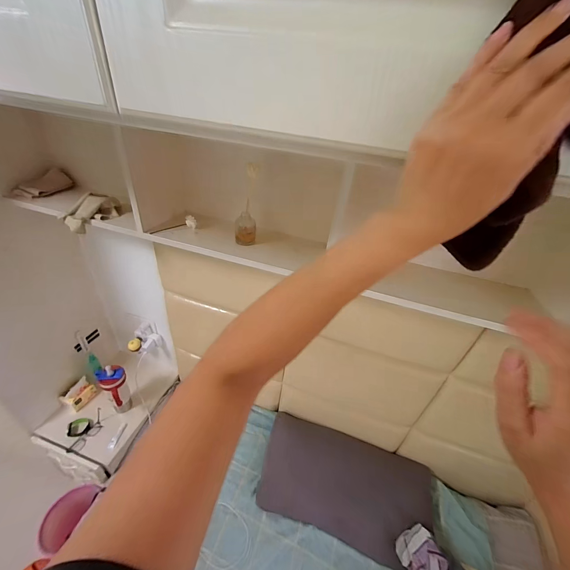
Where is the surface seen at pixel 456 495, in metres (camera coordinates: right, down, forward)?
(0.740, 0.908, 1.143)

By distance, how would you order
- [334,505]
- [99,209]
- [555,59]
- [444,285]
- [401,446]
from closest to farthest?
1. [555,59]
2. [99,209]
3. [444,285]
4. [334,505]
5. [401,446]

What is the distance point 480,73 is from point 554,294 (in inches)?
31.85

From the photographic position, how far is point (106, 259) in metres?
1.267

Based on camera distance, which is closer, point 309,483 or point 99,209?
point 99,209

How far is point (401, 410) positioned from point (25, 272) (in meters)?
1.643

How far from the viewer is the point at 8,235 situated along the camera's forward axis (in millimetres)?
880

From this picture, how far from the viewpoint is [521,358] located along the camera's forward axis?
197mm

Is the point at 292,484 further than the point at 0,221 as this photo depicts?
Yes

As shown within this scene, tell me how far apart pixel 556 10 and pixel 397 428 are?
1415 millimetres

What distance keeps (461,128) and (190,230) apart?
762mm

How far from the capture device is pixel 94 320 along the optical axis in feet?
4.301

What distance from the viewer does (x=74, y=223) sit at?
79.5 cm

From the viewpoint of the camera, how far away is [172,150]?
77.5 centimetres

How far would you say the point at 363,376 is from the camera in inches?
51.51

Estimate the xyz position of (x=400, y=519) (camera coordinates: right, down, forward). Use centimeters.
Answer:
(45.9, 93.1, 105.4)

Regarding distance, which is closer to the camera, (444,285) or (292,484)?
(444,285)

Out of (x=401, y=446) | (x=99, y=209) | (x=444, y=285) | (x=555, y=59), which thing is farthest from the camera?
(x=401, y=446)

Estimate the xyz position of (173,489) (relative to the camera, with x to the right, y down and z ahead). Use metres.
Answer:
(-0.072, 0.132, 0.171)

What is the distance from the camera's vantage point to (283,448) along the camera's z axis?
4.093 ft

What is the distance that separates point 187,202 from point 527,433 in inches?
36.82

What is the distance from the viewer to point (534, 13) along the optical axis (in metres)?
0.158

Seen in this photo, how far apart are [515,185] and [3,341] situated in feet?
5.125
